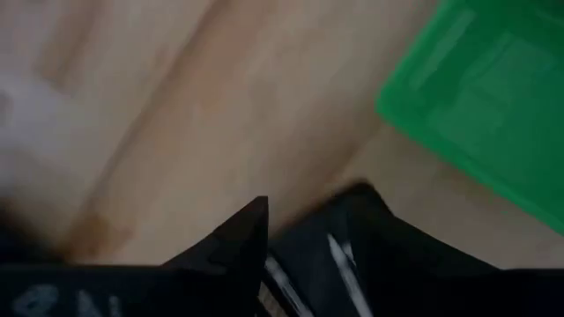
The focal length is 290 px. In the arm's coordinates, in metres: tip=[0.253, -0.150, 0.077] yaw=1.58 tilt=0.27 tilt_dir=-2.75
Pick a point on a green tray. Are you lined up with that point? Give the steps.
Green tray: at (485, 97)
Spot straight below the gripper: (312, 177)
Error right in the picture ≈ 0.104 m
Error up in the picture ≈ 0.052 m
Picture right, in the arm's axes = (cos(yaw), sin(yaw)) = (cos(1.58), sin(1.58)) = (-0.009, 1.000)
Picture up, in the arm's axes = (-sin(yaw), cos(yaw)) = (-1.000, -0.009)
Move = error right × picture right + error up × picture up = 0.104 × (-0.009, 1.000) + 0.052 × (-1.000, -0.009) = (-0.053, 0.104) m
New position = tip + move = (0.253, -0.150) + (-0.053, 0.104) = (0.200, -0.046) m
Length of the move = √((-0.053)² + 0.104²) = 0.117 m
Lined up (within 0.02 m)? 0.117 ≥ 0.02, so no
